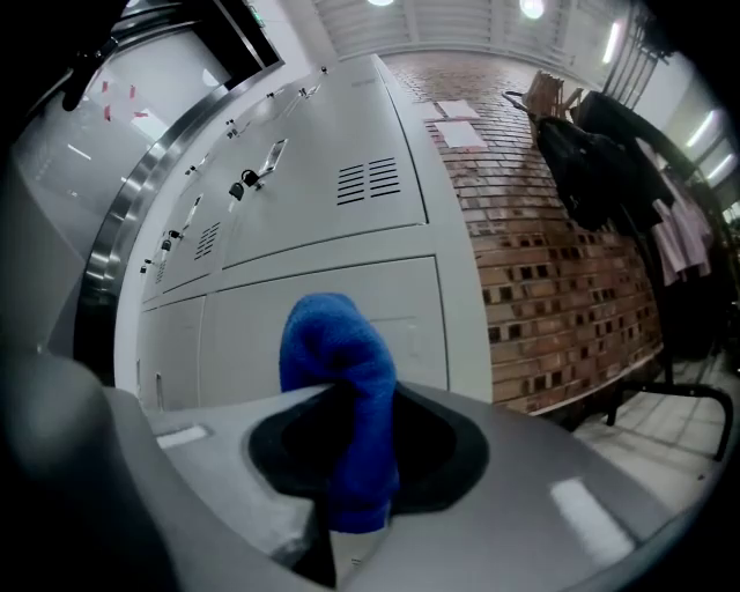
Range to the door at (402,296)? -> 127 mm
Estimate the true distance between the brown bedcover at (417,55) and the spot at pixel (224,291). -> I don't see a brown bedcover.
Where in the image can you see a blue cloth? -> (372,416)
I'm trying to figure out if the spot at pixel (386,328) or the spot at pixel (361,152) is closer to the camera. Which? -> the spot at pixel (386,328)
